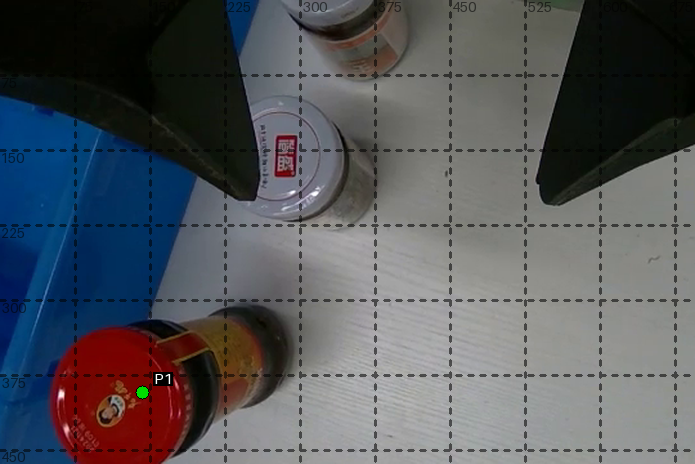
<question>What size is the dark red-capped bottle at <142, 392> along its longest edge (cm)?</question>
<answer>About 12.5 cm.</answer>
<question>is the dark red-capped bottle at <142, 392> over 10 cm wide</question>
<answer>No.</answer>
